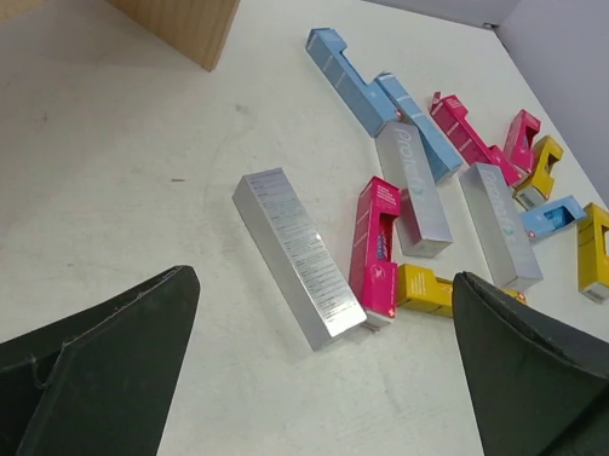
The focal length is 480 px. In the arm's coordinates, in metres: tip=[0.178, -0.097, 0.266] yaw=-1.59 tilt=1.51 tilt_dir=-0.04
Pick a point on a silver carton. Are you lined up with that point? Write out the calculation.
Silver carton: at (319, 294)
Going straight down, the gripper lands at: (168, 435)
Error right in the picture: about 0.094 m
Error up in the picture: about 0.118 m
Picture right, in the arm's axes = (cos(yaw), sin(yaw)) = (cos(-1.59), sin(-1.59)) = (-0.019, -1.000)
Picture up, in the arm's axes = (-sin(yaw), cos(yaw)) = (1.000, -0.019)
Move = error right * picture right + error up * picture up = 0.094 * (-0.019, -1.000) + 0.118 * (1.000, -0.019) = (0.116, -0.096) m
Goal = tip + move = (0.178, -0.097) + (0.116, -0.096) = (0.294, -0.193) m
Distance to move = sqrt(0.116^2 + (-0.096)^2) = 0.151 m
Lined up (within 0.02 m)? 0.151 >= 0.02, so no
